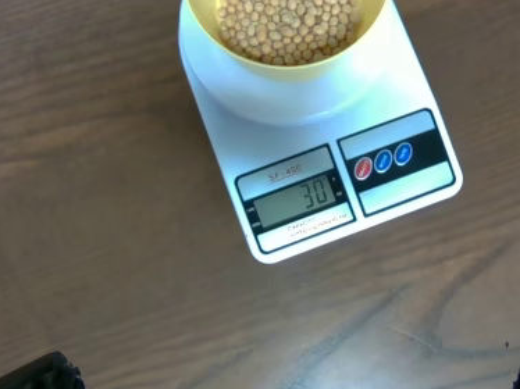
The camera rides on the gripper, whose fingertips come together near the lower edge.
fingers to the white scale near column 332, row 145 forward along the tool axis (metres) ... 0.226
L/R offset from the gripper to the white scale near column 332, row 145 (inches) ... 0.9 to the right
